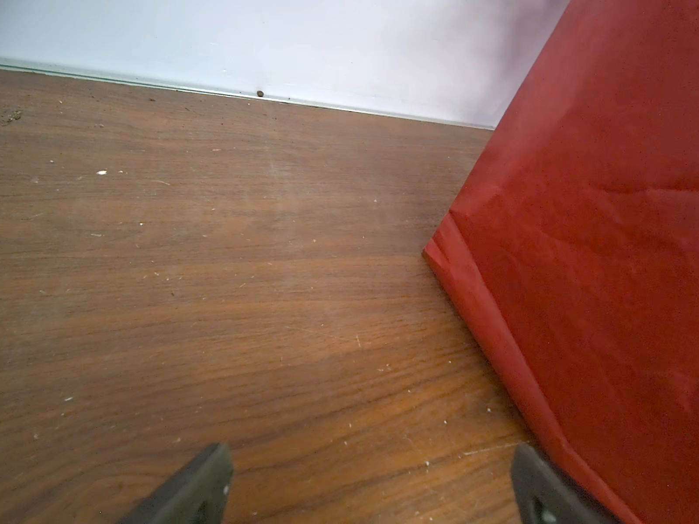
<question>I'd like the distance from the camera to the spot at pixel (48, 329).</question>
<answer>175 millimetres</answer>
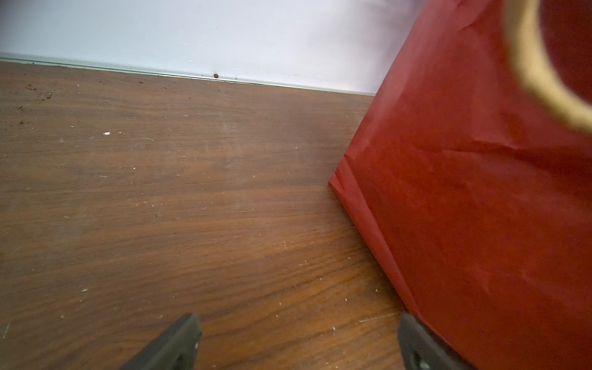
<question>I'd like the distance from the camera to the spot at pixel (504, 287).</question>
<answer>129 millimetres</answer>
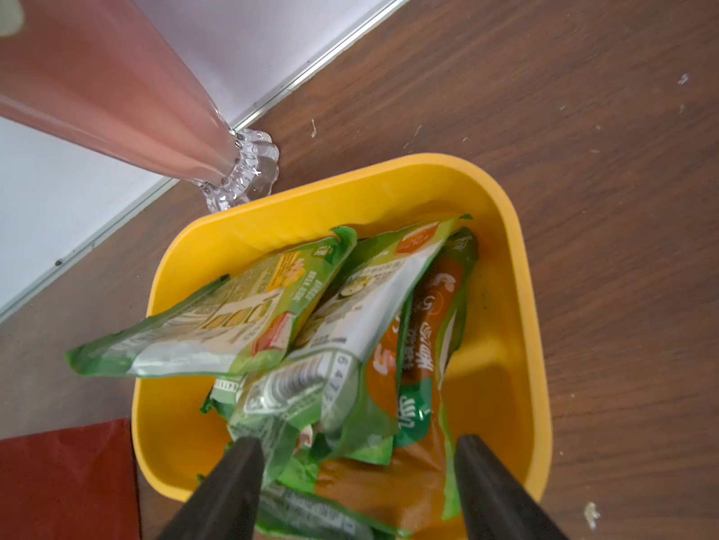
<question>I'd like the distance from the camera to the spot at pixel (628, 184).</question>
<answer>179 millimetres</answer>
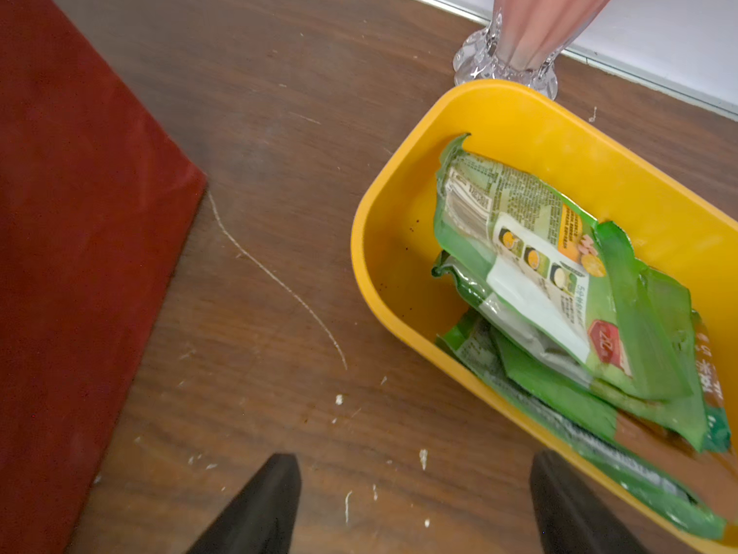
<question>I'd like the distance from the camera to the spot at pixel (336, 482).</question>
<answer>186 millimetres</answer>
